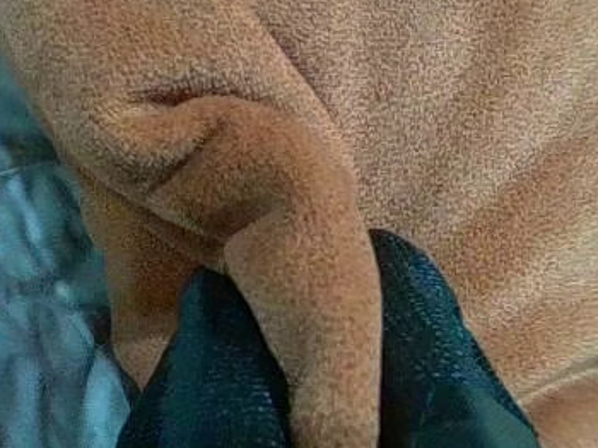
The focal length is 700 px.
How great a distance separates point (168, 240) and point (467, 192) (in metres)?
0.044

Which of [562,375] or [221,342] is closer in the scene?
[221,342]

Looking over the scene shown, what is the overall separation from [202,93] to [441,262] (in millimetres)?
43

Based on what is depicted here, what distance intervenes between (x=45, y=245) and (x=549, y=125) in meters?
0.092

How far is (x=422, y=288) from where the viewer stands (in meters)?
0.070

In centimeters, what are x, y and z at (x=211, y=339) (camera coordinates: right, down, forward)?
(-0.8, 1.1, 6.6)

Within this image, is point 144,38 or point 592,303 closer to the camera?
point 144,38

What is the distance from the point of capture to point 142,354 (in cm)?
10.2

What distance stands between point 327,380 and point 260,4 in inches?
1.99

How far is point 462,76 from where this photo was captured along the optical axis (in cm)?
10.2

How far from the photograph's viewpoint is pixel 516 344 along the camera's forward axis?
0.103 metres

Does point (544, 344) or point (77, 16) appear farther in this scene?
point (544, 344)

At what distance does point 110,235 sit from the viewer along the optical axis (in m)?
0.098

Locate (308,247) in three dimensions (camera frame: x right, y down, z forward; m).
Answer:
(0.001, 0.002, 0.066)

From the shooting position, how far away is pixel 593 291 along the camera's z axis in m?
0.113

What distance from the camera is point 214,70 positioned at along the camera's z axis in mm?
77

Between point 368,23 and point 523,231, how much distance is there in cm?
3.9

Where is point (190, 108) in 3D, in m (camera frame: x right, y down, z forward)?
(-0.012, -0.013, 0.076)

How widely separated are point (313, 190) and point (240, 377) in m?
0.019

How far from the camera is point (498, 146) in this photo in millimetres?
104

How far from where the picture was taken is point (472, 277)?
0.100 metres

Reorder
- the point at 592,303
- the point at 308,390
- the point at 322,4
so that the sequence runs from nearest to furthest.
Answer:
the point at 308,390, the point at 322,4, the point at 592,303

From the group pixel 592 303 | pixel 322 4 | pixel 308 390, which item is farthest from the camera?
pixel 592 303
